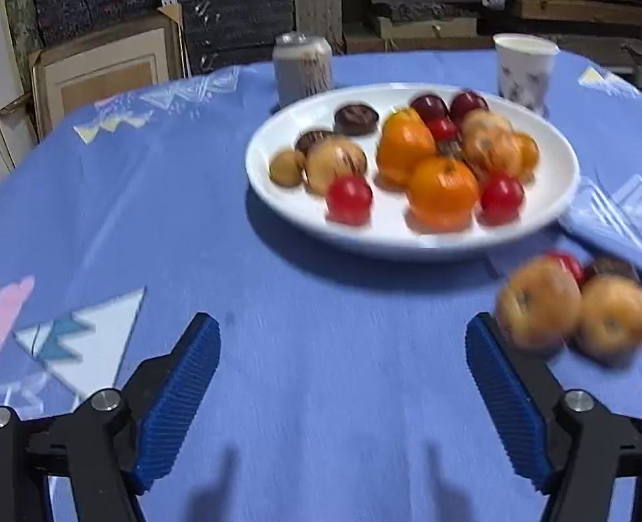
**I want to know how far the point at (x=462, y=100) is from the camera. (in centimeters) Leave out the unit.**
33.1

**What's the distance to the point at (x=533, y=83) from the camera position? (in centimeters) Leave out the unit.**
35.0

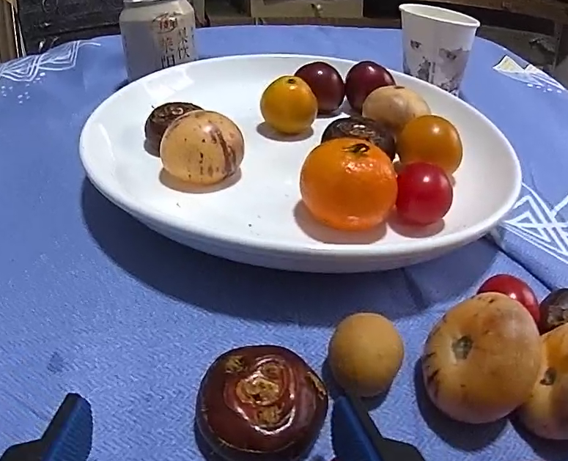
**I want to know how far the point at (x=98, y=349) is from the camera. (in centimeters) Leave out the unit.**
16.2

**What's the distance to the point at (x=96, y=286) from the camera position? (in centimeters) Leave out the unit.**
18.9

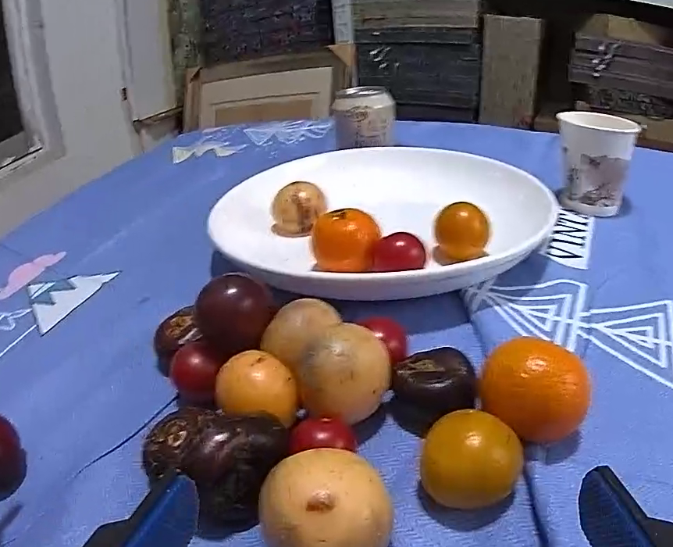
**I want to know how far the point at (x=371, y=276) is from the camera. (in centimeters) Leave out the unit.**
24.8

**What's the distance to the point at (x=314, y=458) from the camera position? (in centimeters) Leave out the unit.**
14.7

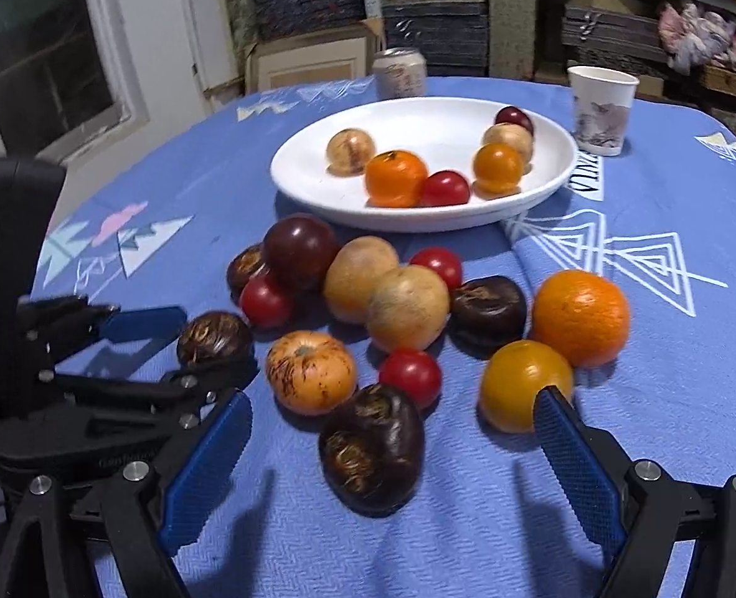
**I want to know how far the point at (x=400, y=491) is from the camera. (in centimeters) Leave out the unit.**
12.2

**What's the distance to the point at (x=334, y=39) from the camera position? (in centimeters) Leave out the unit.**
121.8

